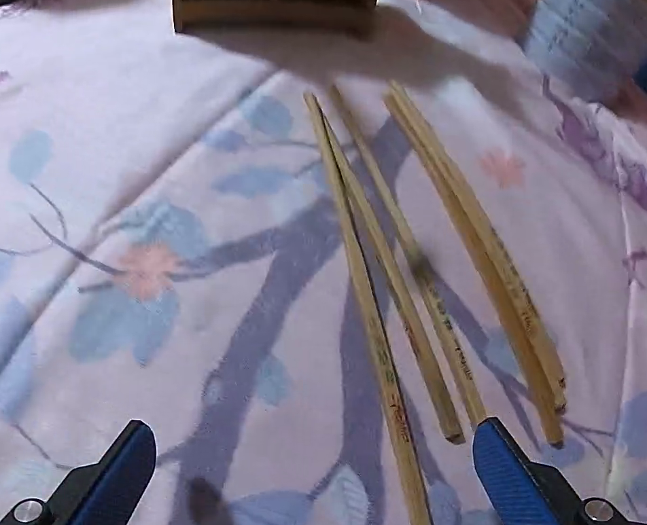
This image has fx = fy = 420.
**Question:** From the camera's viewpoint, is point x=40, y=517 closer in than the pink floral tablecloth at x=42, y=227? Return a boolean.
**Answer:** True

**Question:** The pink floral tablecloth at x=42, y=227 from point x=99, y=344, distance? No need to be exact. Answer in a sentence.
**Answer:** It comes to 67 millimetres.

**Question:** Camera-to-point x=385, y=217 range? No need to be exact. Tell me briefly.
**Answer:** Roughly 193 millimetres.

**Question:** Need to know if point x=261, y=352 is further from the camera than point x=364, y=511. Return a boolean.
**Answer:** True

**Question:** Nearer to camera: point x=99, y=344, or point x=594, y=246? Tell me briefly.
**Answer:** Closer: point x=99, y=344

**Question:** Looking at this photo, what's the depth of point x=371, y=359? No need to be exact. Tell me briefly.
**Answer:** Approximately 155 millimetres.

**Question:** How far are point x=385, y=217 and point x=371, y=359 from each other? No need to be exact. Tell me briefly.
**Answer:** About 70 millimetres.

